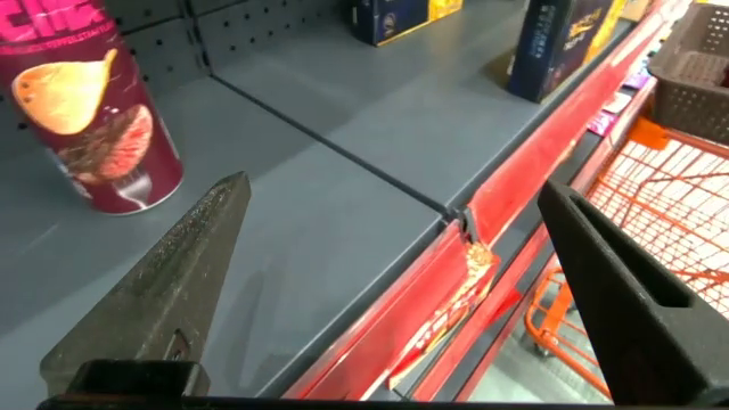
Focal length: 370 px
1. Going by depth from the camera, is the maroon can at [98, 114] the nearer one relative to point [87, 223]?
Yes.
